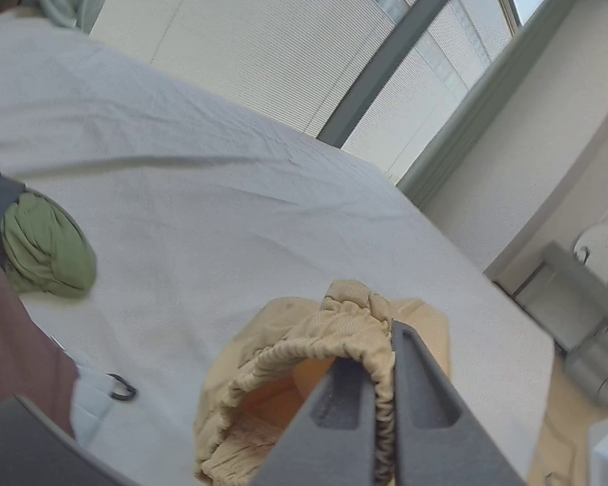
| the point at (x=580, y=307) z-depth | 158cm |
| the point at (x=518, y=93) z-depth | 144cm |
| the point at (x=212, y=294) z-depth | 37cm |
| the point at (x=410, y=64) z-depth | 124cm |
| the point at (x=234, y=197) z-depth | 56cm |
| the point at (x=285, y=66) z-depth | 115cm |
